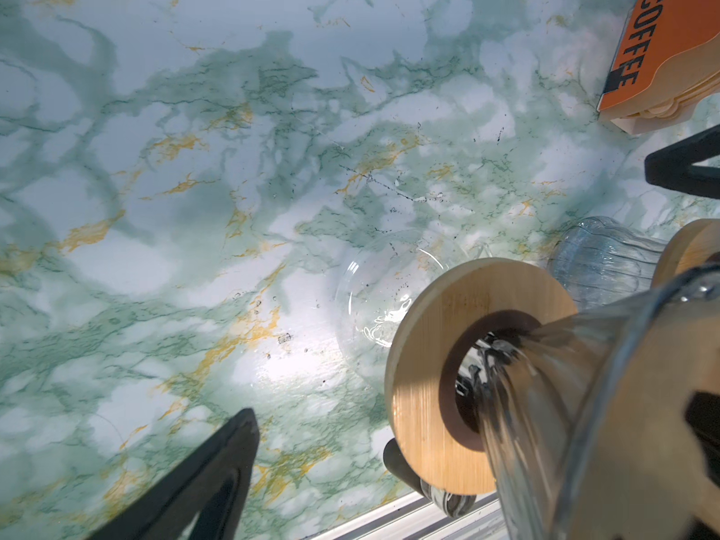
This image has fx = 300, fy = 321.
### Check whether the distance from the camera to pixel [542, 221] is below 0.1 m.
No.

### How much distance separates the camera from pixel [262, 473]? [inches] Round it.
About 10 in.

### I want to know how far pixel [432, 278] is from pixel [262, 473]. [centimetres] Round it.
About 19 cm.

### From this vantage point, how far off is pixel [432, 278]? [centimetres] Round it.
About 25 cm.

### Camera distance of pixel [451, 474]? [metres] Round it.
About 0.13 m.

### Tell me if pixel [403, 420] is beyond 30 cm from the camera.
No.

